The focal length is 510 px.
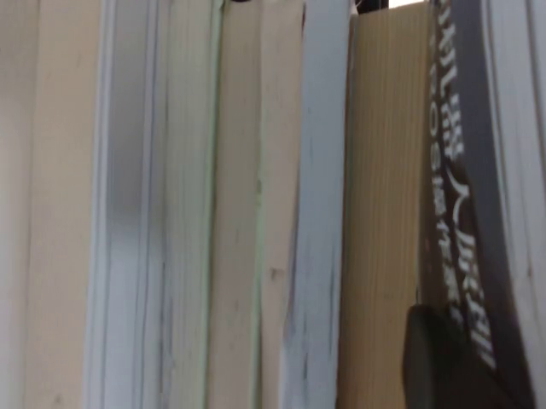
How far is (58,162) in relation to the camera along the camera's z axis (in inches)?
5.94

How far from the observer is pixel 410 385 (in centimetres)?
10.6

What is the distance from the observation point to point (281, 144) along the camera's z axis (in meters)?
0.14

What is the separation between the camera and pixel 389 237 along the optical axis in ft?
0.45

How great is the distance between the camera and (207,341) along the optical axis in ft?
0.54

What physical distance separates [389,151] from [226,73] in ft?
0.18

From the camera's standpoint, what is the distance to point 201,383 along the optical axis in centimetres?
16.5

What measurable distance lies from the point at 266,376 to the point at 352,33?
100mm

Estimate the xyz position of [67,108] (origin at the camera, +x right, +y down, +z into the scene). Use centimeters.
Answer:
(-5.8, -2.9, 14.8)

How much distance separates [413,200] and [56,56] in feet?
0.36

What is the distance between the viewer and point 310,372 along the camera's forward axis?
14.5 centimetres

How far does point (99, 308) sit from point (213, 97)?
7.0cm

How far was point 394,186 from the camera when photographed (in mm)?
136

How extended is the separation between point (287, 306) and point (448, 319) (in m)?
0.05

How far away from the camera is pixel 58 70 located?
15.0 cm

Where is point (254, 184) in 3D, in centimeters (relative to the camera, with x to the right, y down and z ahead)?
(-0.5, -0.8, 15.4)

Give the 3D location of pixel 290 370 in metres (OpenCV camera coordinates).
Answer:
(0.006, 0.045, 0.145)
